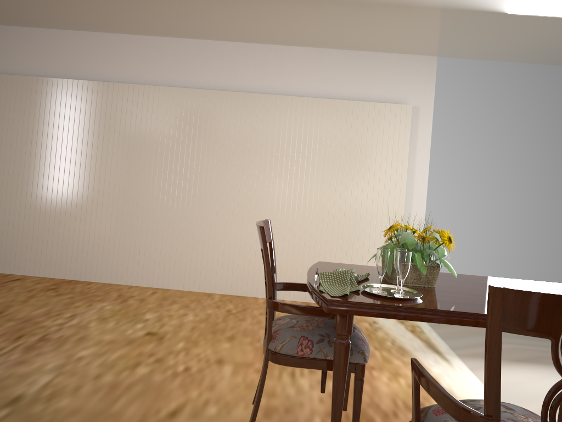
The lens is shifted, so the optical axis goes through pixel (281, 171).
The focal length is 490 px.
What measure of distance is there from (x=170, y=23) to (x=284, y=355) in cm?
348

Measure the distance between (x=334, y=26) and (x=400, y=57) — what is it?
96 cm

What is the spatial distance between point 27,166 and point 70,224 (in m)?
0.71

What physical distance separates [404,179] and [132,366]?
293cm

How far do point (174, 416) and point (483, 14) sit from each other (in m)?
3.28

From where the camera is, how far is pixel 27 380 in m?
2.46

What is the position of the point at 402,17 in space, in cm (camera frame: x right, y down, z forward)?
(93, -119, 373)

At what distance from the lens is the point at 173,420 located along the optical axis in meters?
2.18

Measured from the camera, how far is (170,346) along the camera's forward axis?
310cm

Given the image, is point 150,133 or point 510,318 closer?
point 510,318

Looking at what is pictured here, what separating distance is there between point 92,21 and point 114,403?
347 cm

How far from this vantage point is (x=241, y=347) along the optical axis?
321 cm

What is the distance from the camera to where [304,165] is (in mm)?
4646

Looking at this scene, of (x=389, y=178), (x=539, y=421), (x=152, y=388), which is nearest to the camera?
(x=539, y=421)

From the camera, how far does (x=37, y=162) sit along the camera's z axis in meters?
4.76

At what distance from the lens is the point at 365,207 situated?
4609 mm

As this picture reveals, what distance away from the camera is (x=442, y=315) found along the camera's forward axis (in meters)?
1.45

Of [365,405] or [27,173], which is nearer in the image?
[365,405]

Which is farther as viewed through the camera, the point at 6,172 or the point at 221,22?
the point at 6,172

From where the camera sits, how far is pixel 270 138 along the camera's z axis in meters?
4.67

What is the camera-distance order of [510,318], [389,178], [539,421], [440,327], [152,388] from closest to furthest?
1. [510,318]
2. [539,421]
3. [152,388]
4. [440,327]
5. [389,178]

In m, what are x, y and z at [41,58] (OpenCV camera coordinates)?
(-2.40, -1.14, 4.86)

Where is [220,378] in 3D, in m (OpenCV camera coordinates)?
(-0.33, 1.14, 2.68)
